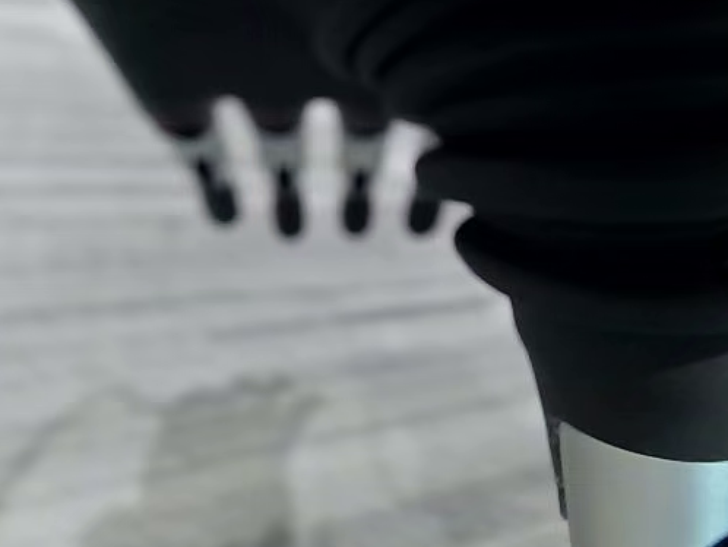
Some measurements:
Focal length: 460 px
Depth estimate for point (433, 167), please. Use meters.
0.081 metres
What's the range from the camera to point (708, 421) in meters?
0.075 metres
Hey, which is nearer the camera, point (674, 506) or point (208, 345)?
point (674, 506)
